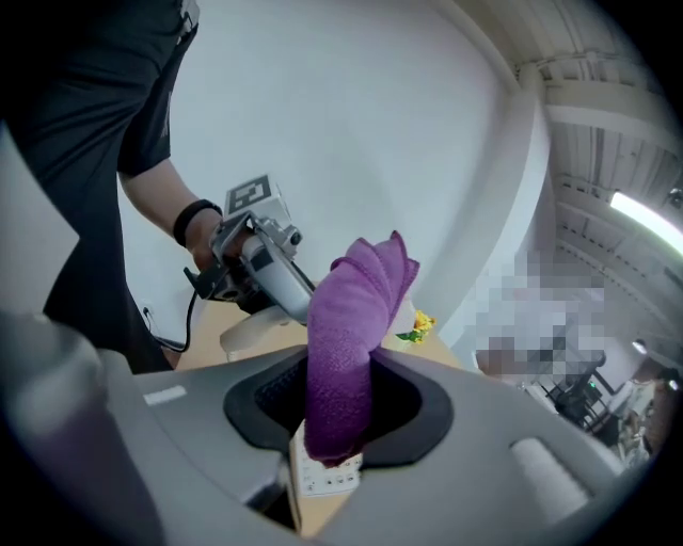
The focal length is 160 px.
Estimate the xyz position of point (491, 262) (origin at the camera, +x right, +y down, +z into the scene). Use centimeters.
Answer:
(96.6, -3.6, 83.8)

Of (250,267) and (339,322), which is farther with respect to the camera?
(250,267)

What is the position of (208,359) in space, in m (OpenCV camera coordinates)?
(-0.335, 0.227, 0.298)

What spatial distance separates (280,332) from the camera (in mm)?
469

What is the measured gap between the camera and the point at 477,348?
1248 mm

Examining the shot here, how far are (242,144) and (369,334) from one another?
2.449ft

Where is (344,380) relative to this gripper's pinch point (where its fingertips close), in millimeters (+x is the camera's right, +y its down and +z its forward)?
(7, 6, -31)

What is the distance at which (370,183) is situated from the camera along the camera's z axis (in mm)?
679

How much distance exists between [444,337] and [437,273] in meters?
0.545

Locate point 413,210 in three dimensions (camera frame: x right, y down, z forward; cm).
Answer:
(37.6, -31.2, 80.3)

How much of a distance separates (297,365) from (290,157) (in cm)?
69.7

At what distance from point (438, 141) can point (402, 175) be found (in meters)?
0.298

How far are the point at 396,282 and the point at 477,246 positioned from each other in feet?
3.730

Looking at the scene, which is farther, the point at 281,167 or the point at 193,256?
the point at 281,167

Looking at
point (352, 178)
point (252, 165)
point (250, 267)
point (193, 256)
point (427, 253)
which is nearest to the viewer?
point (250, 267)

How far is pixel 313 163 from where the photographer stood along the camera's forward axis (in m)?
0.577

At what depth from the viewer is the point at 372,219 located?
0.767 metres

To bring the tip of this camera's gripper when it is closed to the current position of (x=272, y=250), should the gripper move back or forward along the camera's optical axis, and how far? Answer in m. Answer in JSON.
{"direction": "forward", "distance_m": 0.030}

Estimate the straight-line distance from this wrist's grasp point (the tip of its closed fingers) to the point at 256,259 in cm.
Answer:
9.6

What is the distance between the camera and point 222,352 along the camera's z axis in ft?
1.092

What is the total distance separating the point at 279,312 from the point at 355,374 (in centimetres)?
8.7

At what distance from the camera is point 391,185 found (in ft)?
2.308

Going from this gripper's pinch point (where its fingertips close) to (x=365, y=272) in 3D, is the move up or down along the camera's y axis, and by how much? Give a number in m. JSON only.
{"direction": "up", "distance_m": 0.050}

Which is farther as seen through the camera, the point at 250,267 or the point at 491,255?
the point at 491,255

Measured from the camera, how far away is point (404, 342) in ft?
1.681

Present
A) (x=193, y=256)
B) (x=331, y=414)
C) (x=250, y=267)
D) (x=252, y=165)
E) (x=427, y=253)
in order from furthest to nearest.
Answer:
(x=427, y=253), (x=252, y=165), (x=193, y=256), (x=250, y=267), (x=331, y=414)

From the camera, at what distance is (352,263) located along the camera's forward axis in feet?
0.360
